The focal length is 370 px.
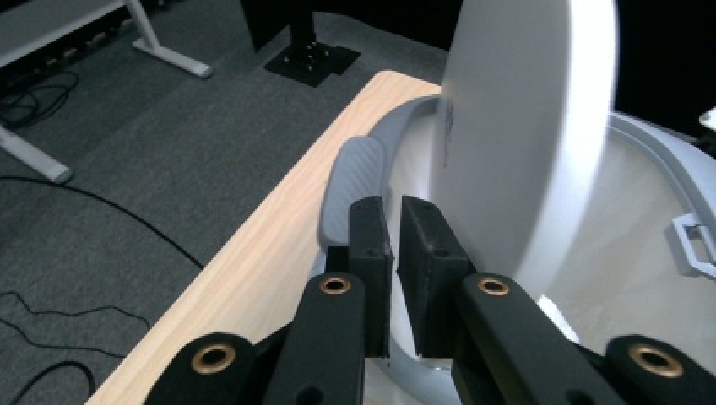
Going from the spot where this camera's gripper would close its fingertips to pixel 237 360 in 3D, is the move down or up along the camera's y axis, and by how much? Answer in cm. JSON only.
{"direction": "down", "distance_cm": 1.6}

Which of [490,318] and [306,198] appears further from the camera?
[306,198]

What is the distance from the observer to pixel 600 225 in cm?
23.8

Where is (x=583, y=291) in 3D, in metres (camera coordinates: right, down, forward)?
(0.152, 0.060, 0.246)

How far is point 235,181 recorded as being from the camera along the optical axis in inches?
53.28

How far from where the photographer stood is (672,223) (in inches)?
7.11

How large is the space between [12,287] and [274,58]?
1353 mm

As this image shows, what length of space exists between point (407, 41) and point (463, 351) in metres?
2.04

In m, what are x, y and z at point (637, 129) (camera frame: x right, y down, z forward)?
(0.162, -0.043, 0.211)

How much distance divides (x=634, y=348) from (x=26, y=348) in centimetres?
140.6

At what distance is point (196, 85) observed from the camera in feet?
5.54

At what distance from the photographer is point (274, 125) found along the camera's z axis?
1.53m

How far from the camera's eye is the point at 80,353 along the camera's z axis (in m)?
1.00

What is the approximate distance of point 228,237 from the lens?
1.22 m

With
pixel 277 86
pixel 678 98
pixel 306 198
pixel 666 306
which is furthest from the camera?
pixel 277 86

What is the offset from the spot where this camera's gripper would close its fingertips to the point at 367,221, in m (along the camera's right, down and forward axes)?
(-0.007, -0.003, -0.019)

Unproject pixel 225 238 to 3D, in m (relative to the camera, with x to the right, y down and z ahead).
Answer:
(-0.441, 0.119, 1.217)

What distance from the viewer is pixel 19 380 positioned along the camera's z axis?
0.96m

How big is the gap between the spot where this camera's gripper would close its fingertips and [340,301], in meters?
0.05

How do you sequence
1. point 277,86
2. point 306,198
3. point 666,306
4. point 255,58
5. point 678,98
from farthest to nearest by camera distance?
point 255,58
point 277,86
point 678,98
point 306,198
point 666,306

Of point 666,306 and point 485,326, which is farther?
point 666,306

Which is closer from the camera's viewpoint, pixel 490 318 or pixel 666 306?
pixel 490 318

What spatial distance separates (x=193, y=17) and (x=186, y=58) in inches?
18.16

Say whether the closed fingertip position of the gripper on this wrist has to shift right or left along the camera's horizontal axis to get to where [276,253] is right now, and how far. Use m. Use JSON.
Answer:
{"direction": "left", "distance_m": 0.108}

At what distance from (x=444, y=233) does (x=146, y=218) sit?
1392mm

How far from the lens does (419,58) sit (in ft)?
5.93
